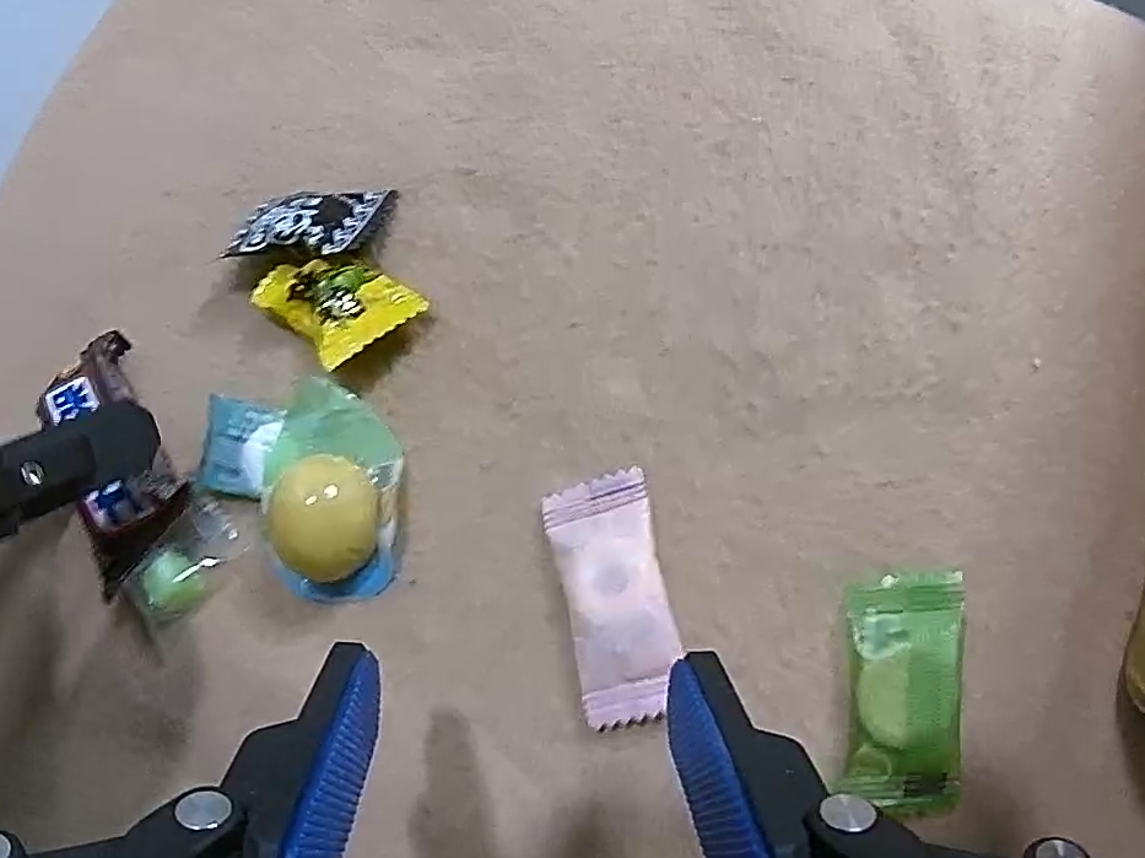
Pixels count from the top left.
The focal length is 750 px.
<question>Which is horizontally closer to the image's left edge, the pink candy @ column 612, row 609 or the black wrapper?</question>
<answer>the black wrapper</answer>
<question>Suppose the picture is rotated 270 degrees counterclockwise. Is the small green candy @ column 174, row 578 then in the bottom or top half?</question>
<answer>top</answer>
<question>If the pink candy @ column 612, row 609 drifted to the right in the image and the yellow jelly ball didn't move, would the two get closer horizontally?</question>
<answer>no</answer>
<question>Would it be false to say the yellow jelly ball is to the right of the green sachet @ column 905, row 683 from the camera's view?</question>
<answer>yes</answer>
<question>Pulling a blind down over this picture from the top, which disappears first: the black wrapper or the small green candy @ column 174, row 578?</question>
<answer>the black wrapper</answer>
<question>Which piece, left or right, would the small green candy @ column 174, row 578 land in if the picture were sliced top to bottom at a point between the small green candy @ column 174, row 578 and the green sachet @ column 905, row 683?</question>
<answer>left</answer>
